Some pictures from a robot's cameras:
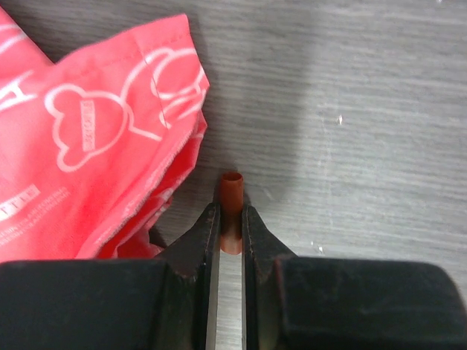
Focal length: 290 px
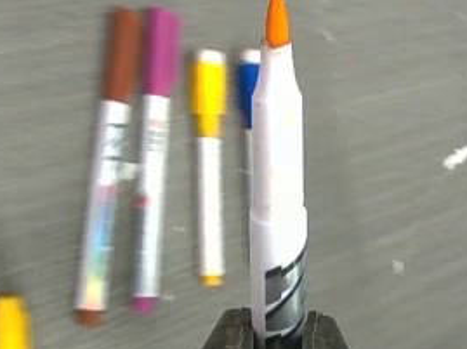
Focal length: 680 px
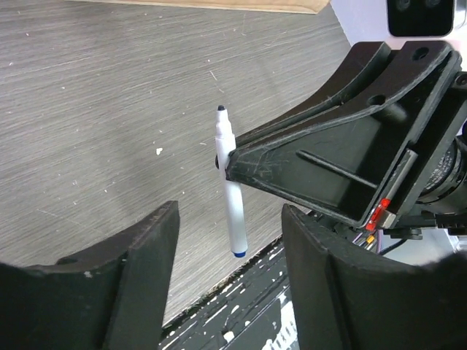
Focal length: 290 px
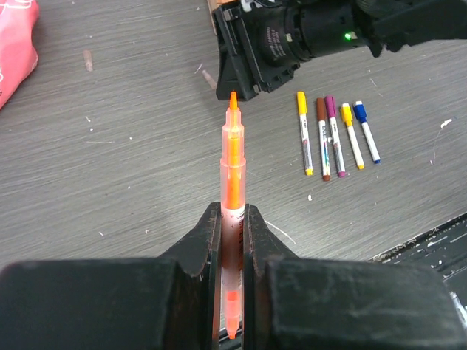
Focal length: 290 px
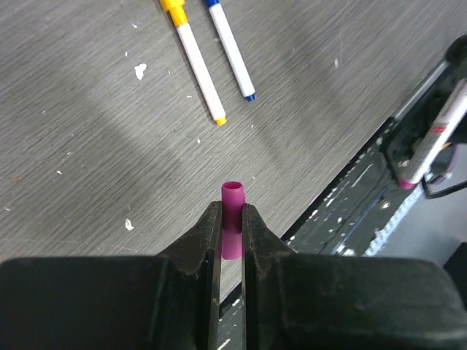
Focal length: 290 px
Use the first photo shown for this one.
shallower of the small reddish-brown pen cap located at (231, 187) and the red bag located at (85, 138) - The red bag.
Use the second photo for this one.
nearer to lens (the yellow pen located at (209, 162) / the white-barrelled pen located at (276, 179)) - The white-barrelled pen.
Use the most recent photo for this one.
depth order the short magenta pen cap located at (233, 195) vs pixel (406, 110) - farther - Pixel (406, 110).
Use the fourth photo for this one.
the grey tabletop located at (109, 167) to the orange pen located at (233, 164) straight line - 337 millimetres.
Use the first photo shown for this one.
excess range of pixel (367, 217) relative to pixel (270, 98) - 22 millimetres.
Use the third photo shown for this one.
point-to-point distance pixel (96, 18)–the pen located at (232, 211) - 364 millimetres.
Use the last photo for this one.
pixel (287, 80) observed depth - 248 millimetres.
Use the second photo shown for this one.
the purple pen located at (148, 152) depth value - 318 millimetres.
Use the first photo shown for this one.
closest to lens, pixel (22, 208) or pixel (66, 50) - Pixel (22, 208).
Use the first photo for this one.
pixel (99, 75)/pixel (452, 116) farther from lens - Pixel (452, 116).
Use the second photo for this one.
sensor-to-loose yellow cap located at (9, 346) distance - 279 millimetres.
